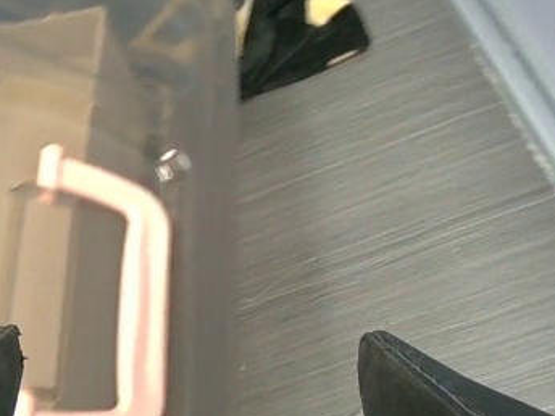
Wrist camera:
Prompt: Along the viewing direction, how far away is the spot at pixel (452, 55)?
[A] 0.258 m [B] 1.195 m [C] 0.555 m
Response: [C] 0.555 m

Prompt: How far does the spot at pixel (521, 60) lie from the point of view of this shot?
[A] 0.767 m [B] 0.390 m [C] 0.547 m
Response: [C] 0.547 m

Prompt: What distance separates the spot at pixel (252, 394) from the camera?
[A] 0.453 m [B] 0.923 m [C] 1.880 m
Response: [A] 0.453 m

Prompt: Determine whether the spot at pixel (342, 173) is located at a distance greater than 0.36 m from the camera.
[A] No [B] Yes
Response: [B] Yes

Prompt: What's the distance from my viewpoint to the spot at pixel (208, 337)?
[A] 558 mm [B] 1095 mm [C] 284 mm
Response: [C] 284 mm

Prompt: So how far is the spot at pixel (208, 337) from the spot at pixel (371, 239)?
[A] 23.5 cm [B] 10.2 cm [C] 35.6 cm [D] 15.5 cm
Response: [A] 23.5 cm

